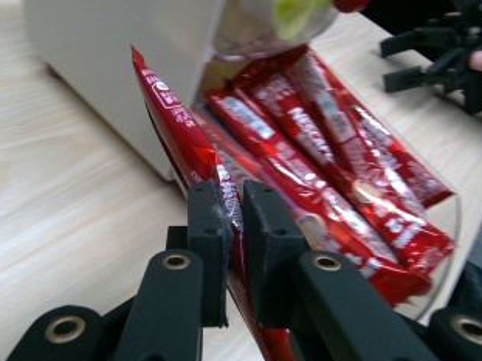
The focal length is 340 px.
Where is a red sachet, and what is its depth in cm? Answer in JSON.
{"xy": [302, 186], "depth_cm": 16.7}
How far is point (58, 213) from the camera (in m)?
0.20
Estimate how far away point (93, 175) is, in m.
0.22
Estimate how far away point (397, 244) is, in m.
0.17
